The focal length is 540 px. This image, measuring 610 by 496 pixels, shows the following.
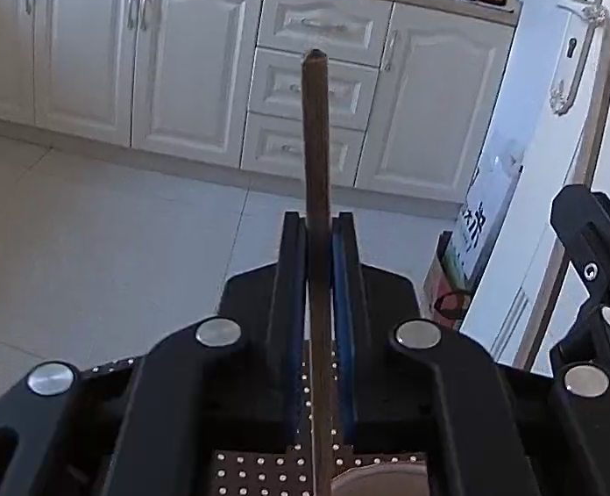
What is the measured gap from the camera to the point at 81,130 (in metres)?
1.74

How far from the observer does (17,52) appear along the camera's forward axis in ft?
5.17

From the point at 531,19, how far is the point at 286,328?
1.57 metres

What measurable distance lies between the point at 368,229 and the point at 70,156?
3.430 ft

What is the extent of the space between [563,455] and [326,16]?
1570 millimetres

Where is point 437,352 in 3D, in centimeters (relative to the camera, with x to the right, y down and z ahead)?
(1.9, 1.6, 7.9)

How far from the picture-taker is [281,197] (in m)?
1.80

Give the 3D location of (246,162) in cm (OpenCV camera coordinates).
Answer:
(-19.3, -28.0, 177.4)

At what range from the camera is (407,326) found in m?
0.08

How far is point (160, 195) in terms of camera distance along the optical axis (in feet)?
5.54

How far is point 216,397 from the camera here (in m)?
0.07

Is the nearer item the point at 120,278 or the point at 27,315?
the point at 27,315

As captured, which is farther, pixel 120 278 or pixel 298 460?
pixel 120 278

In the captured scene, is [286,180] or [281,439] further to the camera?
[286,180]

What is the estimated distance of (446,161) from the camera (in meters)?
1.73

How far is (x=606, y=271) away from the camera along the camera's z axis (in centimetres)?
12.8

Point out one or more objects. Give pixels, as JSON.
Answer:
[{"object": "dark chopstick", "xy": [315, 148]}]

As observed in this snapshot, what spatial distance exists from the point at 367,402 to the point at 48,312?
50.69 inches
